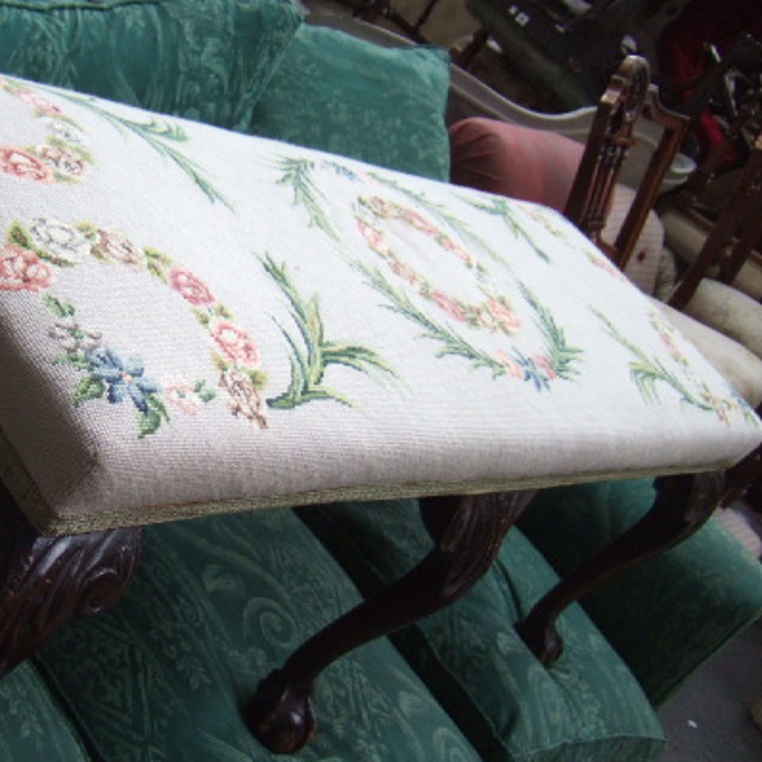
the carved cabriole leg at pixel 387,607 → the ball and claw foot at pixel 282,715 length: 0.16 metres
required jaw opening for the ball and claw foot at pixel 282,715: 0.08 metres
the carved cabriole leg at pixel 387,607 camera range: 1.27 metres
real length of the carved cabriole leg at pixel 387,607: 0.33 metres
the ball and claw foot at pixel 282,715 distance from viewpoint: 1.34 metres
